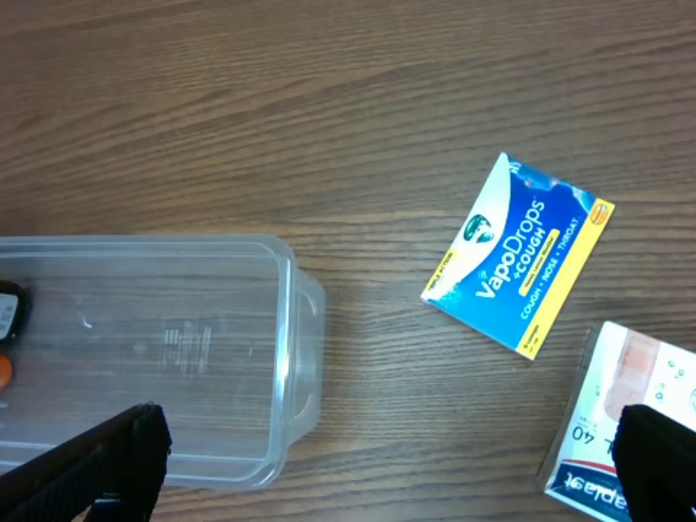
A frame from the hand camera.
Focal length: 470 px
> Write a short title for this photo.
Robot gripper above a wooden tabletop
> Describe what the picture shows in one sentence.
A clear plastic tub, a blue and yellow VapoDrops packet and a partly visible box of plasters sit on a dark wood-grain surface, with black gripper fingers at the bottom edge.
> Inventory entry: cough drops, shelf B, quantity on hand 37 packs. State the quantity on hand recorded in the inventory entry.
The entry records 37 packs on hand.
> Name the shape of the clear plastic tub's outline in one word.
Rectangular
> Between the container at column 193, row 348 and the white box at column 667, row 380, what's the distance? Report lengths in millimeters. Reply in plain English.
Close to 320 mm.
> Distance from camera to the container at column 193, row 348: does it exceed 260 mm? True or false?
True
